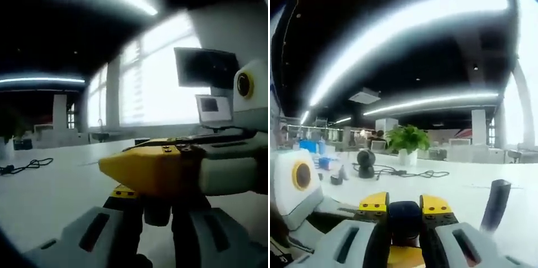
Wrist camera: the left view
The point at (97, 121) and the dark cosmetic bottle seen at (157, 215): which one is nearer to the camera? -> the dark cosmetic bottle seen at (157, 215)
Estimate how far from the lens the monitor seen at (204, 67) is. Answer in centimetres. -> 71.6 centimetres
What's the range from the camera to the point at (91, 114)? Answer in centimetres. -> 350.6 centimetres
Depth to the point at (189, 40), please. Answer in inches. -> 39.7 inches
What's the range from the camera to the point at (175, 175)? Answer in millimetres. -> 61 millimetres
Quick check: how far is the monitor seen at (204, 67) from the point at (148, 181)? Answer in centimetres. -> 101.9 centimetres
